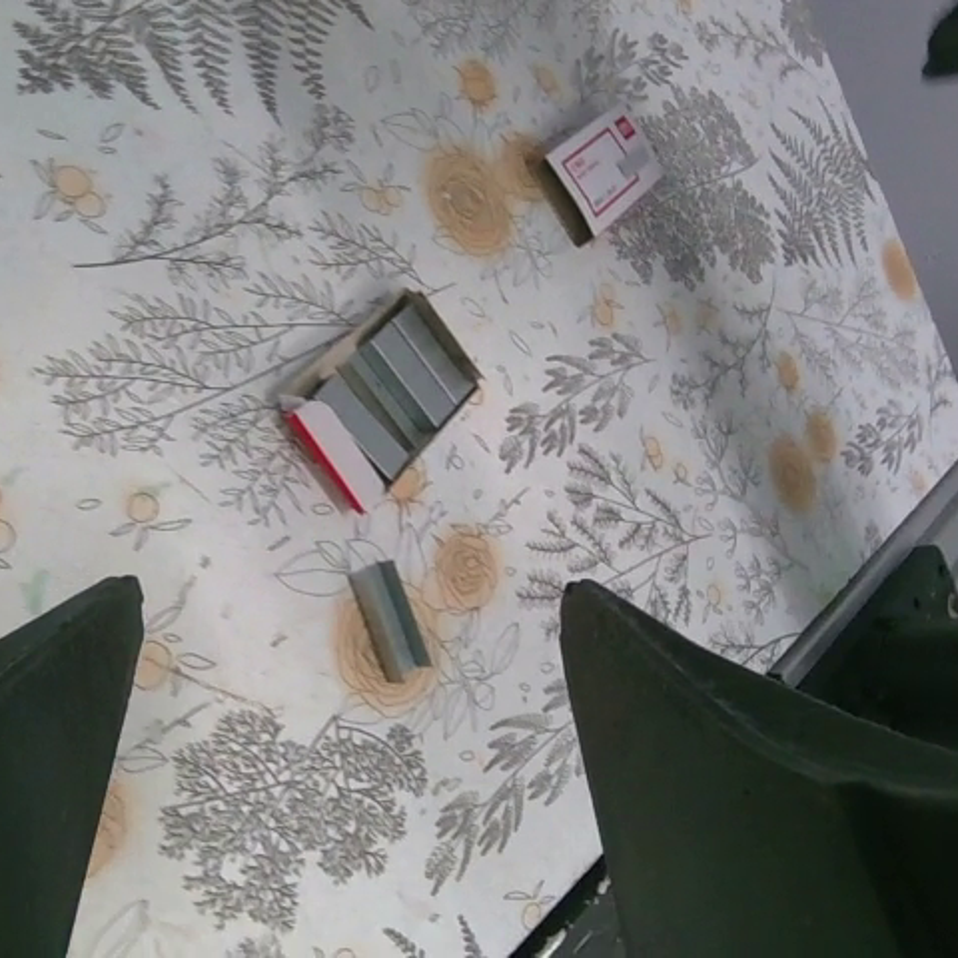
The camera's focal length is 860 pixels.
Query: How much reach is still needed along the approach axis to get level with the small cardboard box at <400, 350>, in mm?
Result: 136 millimeters
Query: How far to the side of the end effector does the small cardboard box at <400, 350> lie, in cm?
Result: right: 1.3 centimeters
